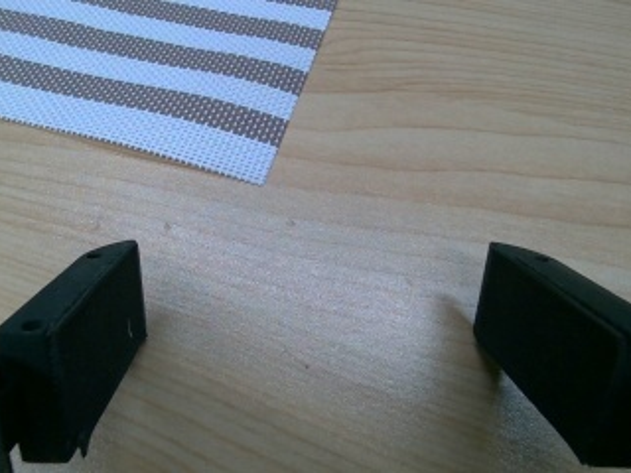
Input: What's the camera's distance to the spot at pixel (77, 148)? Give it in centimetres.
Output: I'd say 12.2 centimeters.
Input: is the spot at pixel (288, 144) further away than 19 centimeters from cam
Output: No
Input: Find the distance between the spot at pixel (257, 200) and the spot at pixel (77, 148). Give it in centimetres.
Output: Best guess: 5.7 centimeters.
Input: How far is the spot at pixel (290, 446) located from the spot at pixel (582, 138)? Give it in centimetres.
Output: approx 12.5 centimeters
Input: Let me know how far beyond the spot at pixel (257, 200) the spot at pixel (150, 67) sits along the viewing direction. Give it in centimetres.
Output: Close to 2.1 centimeters.
